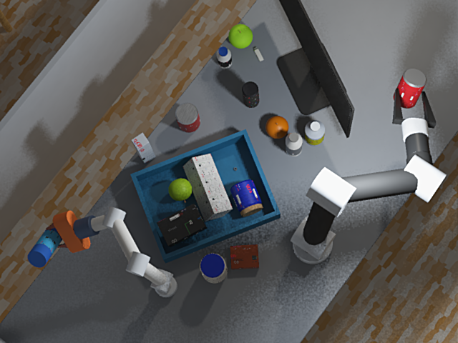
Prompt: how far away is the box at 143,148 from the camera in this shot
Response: Looking through the camera, the box at 143,148 is about 380 cm away.

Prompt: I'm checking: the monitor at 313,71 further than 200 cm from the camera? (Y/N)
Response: Y

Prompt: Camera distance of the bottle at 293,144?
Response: The camera depth at the bottle at 293,144 is 383 cm.

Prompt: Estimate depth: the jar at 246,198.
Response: From the lens, the jar at 246,198 is about 384 cm away.

